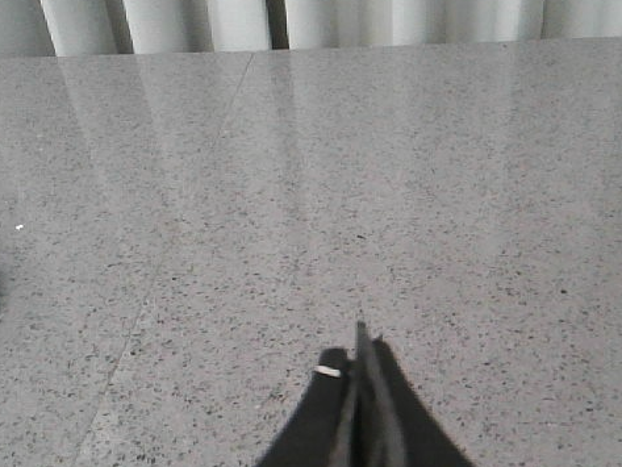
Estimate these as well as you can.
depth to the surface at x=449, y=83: 60.8 cm
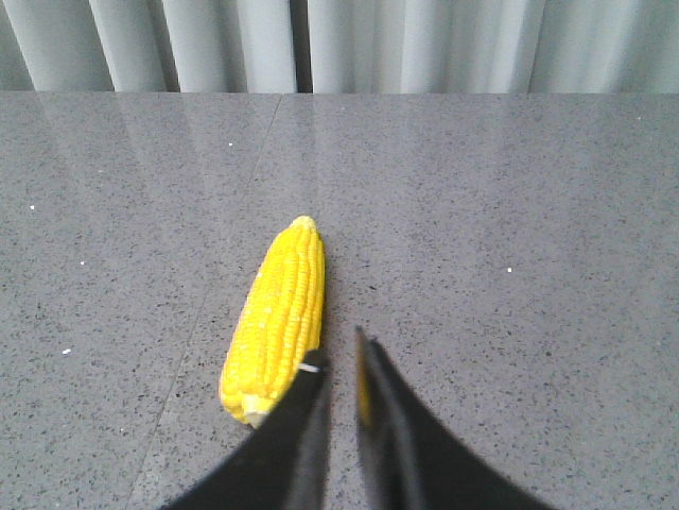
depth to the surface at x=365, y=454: 11.1 cm
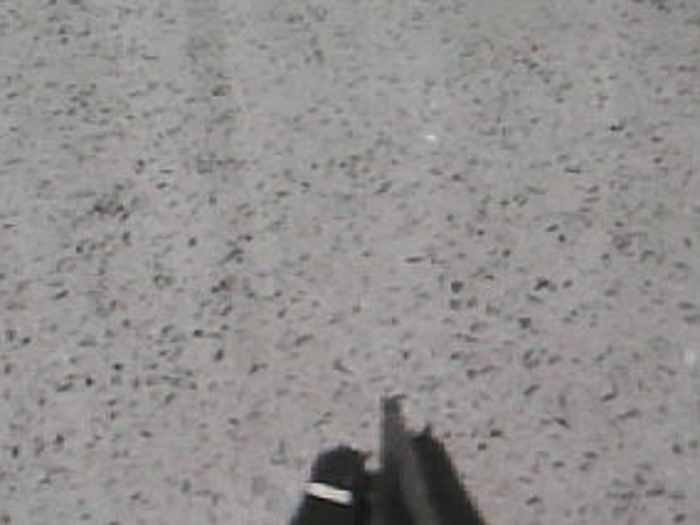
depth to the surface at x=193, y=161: 24.7 cm
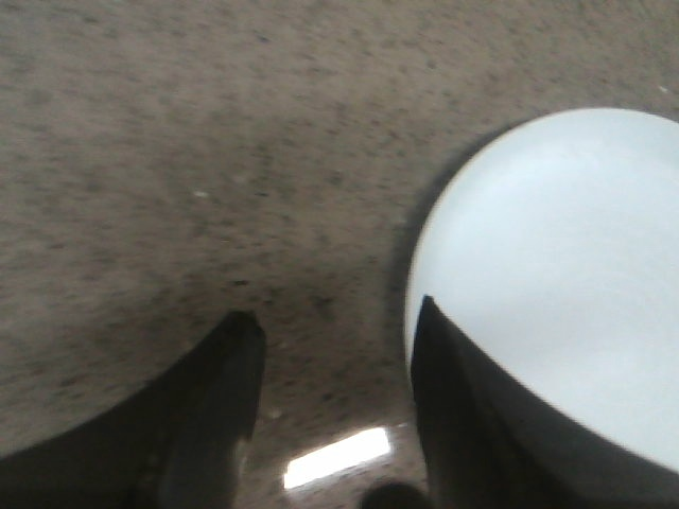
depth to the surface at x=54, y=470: 6.3 cm
